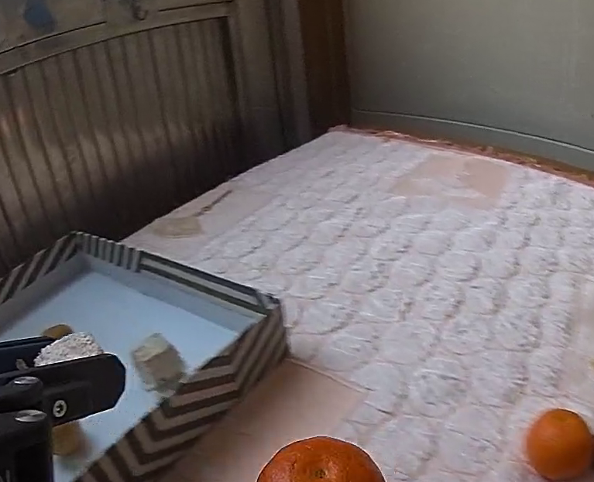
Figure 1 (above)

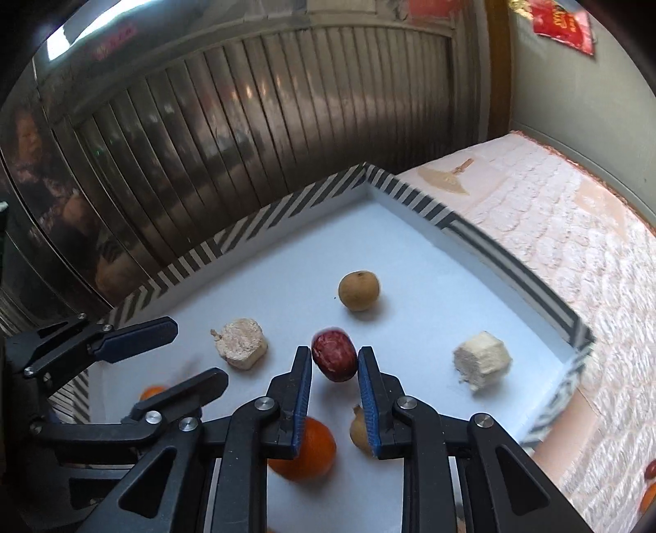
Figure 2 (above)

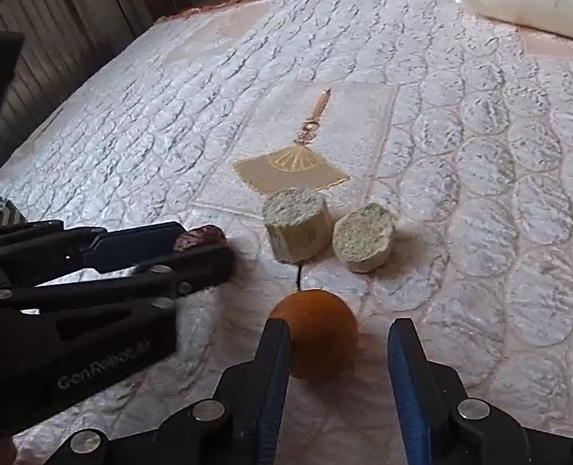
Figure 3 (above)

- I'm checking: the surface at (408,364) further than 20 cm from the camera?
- No.
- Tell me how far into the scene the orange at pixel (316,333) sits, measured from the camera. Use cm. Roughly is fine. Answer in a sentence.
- Relative to the camera, the orange at pixel (316,333) sits at a depth of 12 cm.
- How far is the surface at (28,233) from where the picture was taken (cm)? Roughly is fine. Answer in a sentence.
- Relative to the camera, the surface at (28,233) sits at a depth of 16 cm.
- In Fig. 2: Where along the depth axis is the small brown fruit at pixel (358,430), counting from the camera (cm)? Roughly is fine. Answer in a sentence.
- The photo places the small brown fruit at pixel (358,430) at a depth of 10 cm.
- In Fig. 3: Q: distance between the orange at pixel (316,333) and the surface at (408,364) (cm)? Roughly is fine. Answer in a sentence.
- The segment joining the orange at pixel (316,333) and the surface at (408,364) has a length of 4 cm.
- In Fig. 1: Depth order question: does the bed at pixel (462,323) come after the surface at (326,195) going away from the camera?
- No.
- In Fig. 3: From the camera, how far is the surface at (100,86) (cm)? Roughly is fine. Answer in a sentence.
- From the lens, the surface at (100,86) is about 48 cm away.
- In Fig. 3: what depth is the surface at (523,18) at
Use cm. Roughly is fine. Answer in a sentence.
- Looking through the camera, the surface at (523,18) is about 25 cm away.
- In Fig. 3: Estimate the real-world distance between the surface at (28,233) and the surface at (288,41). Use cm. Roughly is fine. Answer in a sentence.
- The surface at (28,233) and the surface at (288,41) are 29 cm apart.
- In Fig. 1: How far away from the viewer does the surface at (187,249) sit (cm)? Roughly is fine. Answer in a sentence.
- The depth at the surface at (187,249) is 39 cm.
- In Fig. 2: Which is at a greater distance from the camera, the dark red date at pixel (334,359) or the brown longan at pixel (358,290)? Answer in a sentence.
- Ranking the dark red date at pixel (334,359) and the brown longan at pixel (358,290) by depth, the farther comes out as the brown longan.
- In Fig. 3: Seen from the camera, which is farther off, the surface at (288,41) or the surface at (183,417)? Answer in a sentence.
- In terms of distance to the camera, between the surface at (288,41) and the surface at (183,417) the larger belongs to the surface at (288,41).
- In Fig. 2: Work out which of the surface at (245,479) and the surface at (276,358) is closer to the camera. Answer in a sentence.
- Comparing the surface at (245,479) with the surface at (276,358), the nearer to the camera is the surface at (245,479).
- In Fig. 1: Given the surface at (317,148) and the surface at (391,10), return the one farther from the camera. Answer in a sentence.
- Given the surface at (317,148) and the surface at (391,10), the farther one from the lens is the surface at (391,10).
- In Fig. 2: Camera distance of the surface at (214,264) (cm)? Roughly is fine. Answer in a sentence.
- The surface at (214,264) lies at roughly 19 cm from the camera.
